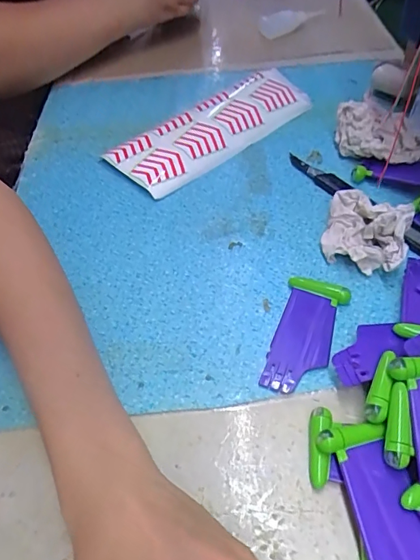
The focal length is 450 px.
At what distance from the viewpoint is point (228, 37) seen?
674 mm

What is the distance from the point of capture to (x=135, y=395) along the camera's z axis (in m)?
0.287

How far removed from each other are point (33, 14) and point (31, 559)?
563 mm

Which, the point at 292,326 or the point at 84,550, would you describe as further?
the point at 292,326

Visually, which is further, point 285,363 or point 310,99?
point 310,99

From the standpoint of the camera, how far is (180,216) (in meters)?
0.388

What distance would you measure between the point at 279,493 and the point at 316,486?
0.021 metres

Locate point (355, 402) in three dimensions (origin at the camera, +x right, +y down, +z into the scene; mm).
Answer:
(90, 76, 276)

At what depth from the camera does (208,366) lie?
296mm

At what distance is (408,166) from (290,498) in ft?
0.953

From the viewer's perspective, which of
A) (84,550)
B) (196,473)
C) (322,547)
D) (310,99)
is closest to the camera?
(84,550)

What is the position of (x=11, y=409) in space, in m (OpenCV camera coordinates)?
(-0.126, 0.082, 0.284)

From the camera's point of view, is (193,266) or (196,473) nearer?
(196,473)

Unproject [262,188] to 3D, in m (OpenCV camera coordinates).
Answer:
(0.047, -0.083, 0.403)

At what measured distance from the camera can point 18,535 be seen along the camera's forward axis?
0.239 m

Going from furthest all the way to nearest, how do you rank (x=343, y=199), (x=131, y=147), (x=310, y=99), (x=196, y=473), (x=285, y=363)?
(x=310, y=99) > (x=131, y=147) > (x=343, y=199) > (x=285, y=363) > (x=196, y=473)

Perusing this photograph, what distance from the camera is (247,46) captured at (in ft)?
2.106

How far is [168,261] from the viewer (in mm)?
358

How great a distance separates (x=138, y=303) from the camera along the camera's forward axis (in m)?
0.332

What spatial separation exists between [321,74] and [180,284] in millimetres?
343

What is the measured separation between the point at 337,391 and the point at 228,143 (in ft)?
0.860

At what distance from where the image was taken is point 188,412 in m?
0.278

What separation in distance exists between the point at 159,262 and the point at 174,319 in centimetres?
5.7
